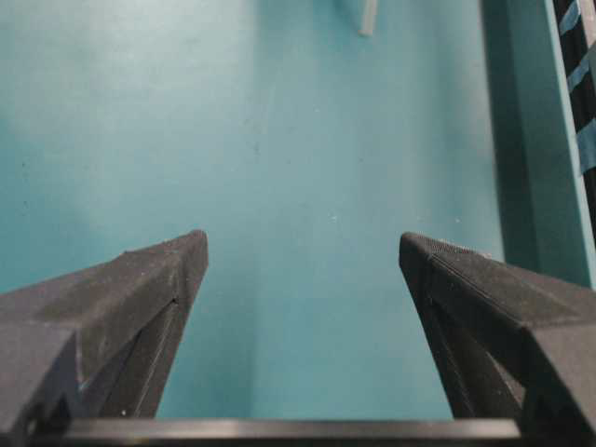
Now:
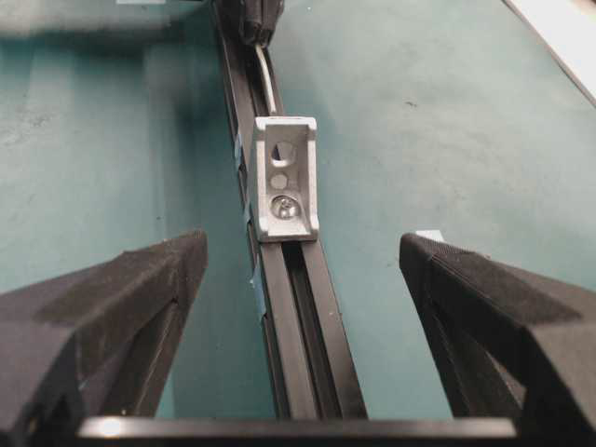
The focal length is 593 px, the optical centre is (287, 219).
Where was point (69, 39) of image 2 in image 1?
out of view
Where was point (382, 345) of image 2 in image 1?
out of view
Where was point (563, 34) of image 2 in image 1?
out of view
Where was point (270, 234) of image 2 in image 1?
out of view
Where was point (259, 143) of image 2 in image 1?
out of view
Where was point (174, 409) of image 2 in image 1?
[500, 226]
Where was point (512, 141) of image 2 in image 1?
out of view
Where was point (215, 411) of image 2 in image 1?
[531, 233]
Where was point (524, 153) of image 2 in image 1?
out of view
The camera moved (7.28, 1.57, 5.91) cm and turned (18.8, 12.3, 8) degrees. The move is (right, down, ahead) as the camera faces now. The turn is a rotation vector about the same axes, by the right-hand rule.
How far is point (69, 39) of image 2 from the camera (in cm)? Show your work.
In image 1: out of view, so can't triangulate
Depth by eye ~ 31.0 cm
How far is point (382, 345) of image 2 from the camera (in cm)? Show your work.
In image 1: out of view, so can't triangulate
Depth by eye ~ 20.4 cm
